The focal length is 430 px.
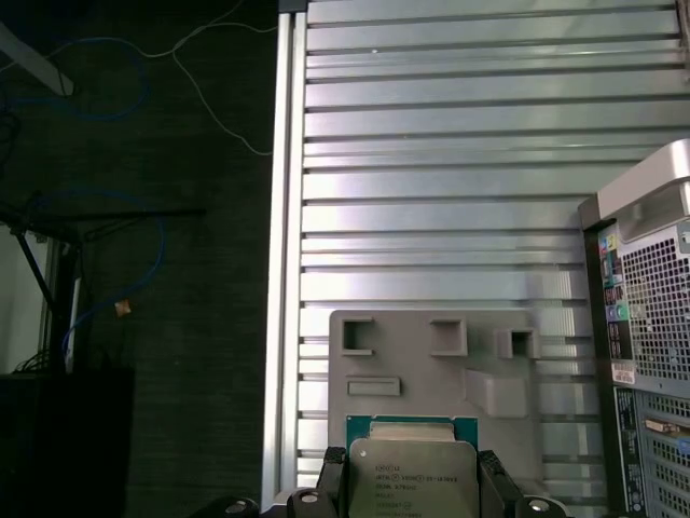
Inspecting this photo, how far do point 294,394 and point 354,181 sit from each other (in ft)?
0.82

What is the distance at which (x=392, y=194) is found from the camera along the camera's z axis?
498mm

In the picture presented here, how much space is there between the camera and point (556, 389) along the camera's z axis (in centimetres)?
44.3

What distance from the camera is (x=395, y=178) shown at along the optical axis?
501 millimetres

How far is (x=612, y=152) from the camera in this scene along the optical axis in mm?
484

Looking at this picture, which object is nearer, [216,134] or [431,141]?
[431,141]

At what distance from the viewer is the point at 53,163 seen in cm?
147.4

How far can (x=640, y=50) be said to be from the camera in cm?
50.4

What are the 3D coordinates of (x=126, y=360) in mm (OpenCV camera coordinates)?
(-686, 304, 1329)

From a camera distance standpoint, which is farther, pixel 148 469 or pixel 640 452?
pixel 148 469

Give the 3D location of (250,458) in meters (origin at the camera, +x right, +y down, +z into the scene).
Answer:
(-0.276, 0.566, 1.238)

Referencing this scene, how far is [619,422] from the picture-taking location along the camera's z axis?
41.4cm

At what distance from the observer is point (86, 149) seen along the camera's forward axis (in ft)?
4.84

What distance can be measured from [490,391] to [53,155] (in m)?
1.69

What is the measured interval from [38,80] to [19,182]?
40.1 cm

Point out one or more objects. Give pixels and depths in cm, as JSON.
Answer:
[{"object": "chip", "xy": [414, 479], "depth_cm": 12.8}]

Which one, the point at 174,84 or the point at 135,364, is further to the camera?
the point at 174,84

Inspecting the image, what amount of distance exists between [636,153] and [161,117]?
56.88 inches
